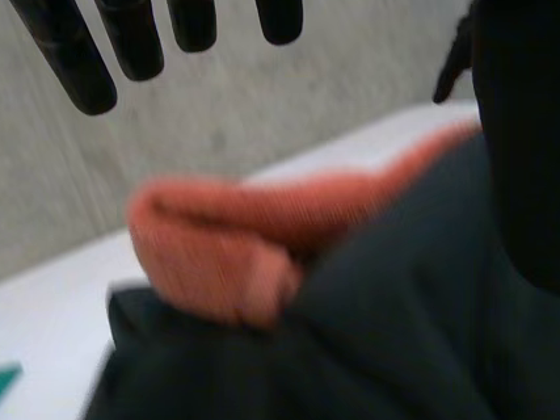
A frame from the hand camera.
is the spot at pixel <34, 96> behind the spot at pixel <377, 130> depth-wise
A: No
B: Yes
A
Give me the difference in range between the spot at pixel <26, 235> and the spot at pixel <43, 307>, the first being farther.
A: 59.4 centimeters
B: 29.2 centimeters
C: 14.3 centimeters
C
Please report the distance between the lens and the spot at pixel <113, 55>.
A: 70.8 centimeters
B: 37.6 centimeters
A
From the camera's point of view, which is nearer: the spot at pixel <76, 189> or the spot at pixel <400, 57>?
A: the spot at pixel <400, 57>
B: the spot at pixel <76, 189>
B
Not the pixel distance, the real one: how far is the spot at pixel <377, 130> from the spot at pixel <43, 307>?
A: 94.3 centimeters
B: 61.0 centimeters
B
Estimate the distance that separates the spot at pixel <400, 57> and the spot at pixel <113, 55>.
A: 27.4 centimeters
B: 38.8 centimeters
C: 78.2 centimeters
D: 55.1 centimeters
D
